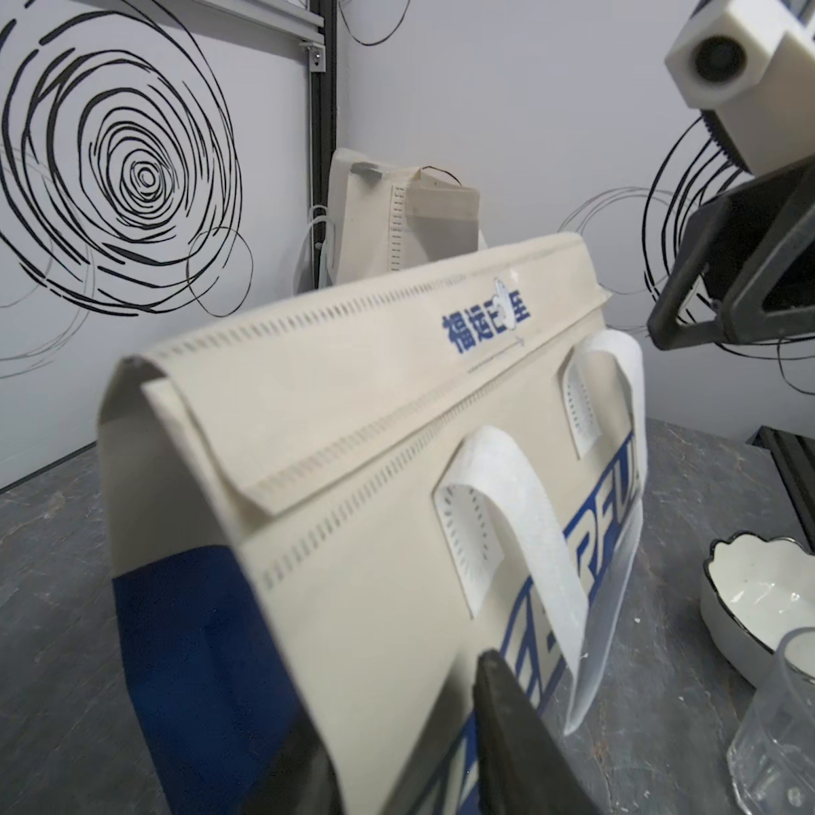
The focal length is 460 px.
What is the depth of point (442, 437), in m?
0.097
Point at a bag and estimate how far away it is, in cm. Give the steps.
Pixel: (401, 216)
Edges: (326, 216), (477, 219)
Span in pixels = sqrt((477 - 326)**2 + (219 - 216)**2) = 151 px
Physical span ~ 10.5 cm
Depth = focal length * physical span / span in pixels = 460 * 10.5 / 151 = 32.0 cm
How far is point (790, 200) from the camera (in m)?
0.183
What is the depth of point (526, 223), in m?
0.677
